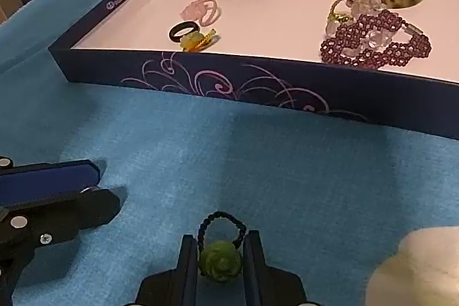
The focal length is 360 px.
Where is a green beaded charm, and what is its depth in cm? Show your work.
Pixel: (220, 260)
Opposite edges: (220, 240), (220, 282)
Span in pixels = 282 - 240 = 42 px
Physical span ≈ 1.5 cm
Depth = focal length * physical span / span in pixels = 360 * 1.5 / 42 = 12.9 cm
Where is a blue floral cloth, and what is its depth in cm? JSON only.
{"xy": [348, 202], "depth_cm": 13.6}
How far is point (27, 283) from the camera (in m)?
0.150
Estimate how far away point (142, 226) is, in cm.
15.6
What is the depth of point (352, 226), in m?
0.129
